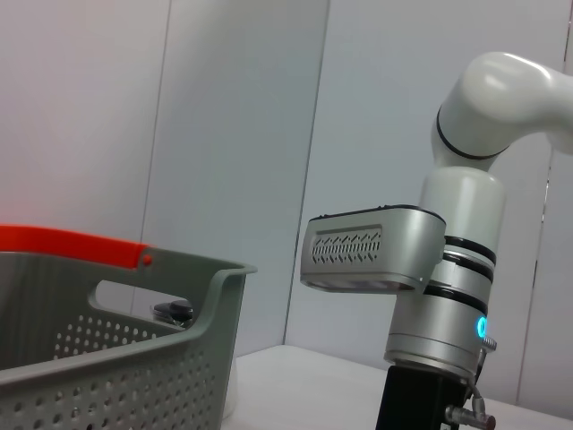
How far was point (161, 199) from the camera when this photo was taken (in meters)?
0.664

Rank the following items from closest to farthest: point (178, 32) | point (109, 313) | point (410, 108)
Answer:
point (109, 313)
point (178, 32)
point (410, 108)

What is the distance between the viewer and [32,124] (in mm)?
507

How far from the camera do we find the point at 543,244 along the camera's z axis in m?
0.826

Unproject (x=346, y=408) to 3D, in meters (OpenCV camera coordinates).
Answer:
(0.083, 0.241, 0.695)

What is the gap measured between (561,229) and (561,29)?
30.3 cm

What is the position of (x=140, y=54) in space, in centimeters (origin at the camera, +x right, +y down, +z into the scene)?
(-15.6, -18.3, 61.0)

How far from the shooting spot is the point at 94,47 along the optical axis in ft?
1.830

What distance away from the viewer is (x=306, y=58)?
0.932 meters

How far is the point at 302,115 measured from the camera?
0.941 metres

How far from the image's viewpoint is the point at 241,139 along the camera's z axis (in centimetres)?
79.3

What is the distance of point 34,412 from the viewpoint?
23.6 centimetres

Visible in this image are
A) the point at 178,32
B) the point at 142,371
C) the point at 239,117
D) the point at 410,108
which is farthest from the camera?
the point at 410,108

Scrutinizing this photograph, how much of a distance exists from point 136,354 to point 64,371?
4.4 cm

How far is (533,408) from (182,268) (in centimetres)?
63.7

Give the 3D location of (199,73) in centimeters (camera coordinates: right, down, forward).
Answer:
(-10.4, -18.7, 69.9)

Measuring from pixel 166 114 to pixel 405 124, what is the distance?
43.0 cm

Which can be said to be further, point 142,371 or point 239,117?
point 239,117

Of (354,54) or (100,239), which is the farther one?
(354,54)

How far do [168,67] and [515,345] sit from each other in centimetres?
64.1

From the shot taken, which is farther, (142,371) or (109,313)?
(109,313)

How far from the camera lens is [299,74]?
3.017ft

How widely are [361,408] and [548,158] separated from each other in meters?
0.466
